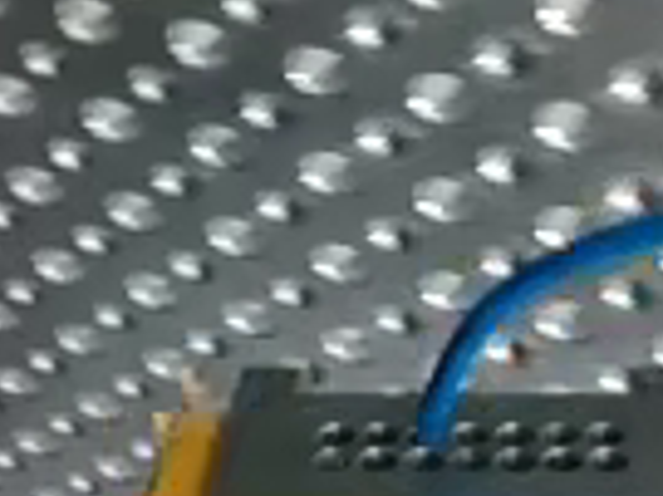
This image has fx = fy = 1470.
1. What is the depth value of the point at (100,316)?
About 29.1 centimeters
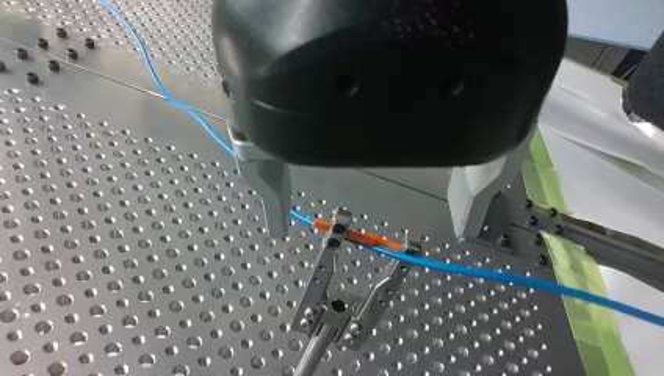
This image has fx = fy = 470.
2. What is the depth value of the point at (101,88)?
About 44.6 centimeters
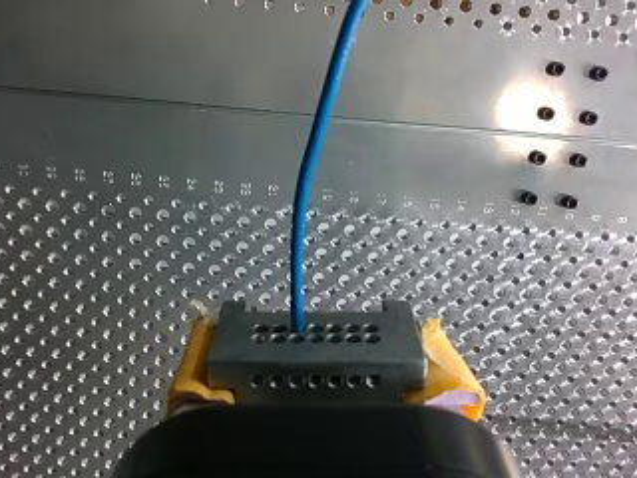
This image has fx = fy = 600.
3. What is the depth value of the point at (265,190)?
About 43.9 centimeters
